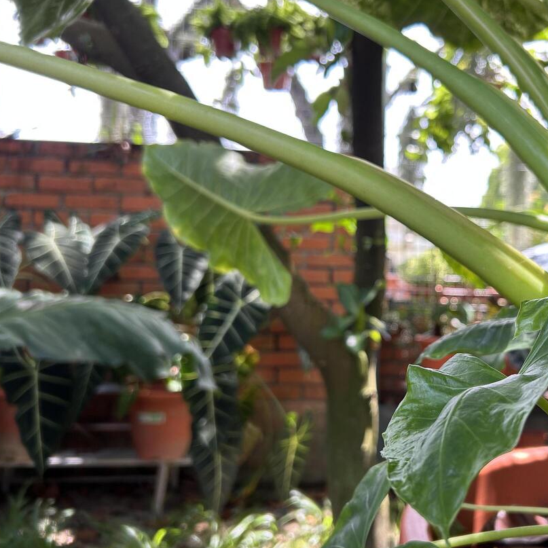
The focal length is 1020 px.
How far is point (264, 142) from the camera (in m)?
1.140
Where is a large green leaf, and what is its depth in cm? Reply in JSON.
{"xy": [489, 399], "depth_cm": 94.1}
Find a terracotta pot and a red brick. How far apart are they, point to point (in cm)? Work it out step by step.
Terracotta pot: at (2, 426), depth ≈ 317.4 cm
Red brick: at (32, 200), depth ≈ 365.3 cm
Gap in the image plane ≈ 73.1 cm
Depth gap = 365.3 − 317.4 = 47.9 cm
Straight-line distance = √(gap in the image plane² + depth gap²) = √(73.1² + 47.9²) = 87.4 cm
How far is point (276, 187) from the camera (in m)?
1.787
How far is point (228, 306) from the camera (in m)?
3.225
